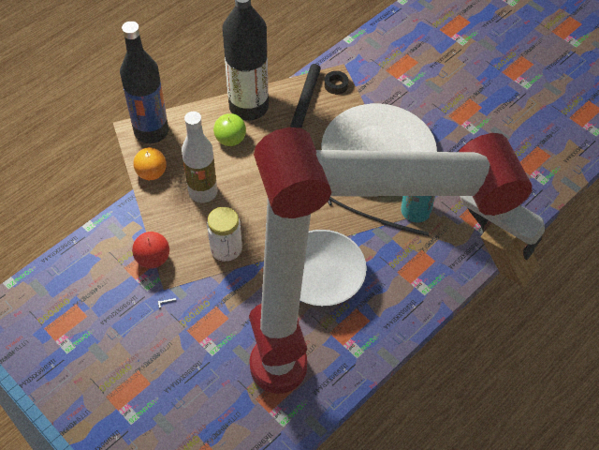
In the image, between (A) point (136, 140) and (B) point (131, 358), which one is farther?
(A) point (136, 140)

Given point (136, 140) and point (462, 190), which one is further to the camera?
point (136, 140)

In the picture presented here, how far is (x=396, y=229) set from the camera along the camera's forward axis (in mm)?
1765

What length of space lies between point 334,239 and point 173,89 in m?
1.493

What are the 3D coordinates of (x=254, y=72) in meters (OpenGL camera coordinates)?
(-0.093, 0.311, -1.795)

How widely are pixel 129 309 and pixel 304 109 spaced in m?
0.583

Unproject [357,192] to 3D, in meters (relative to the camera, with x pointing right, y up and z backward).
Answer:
(0.076, 0.042, -1.133)

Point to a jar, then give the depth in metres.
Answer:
[225, 233], 1.635 metres

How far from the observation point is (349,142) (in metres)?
1.881

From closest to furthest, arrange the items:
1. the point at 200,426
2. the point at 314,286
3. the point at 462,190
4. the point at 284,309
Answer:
the point at 462,190
the point at 284,309
the point at 200,426
the point at 314,286

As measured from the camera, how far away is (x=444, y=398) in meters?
2.421

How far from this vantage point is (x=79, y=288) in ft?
5.522

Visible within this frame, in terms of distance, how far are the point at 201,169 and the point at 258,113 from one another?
26.5 cm

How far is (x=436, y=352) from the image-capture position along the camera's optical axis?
8.191 feet

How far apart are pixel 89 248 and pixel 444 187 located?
2.727ft

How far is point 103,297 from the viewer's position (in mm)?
1673

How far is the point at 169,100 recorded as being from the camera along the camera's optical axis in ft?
9.857

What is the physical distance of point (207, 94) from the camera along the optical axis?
3022 millimetres
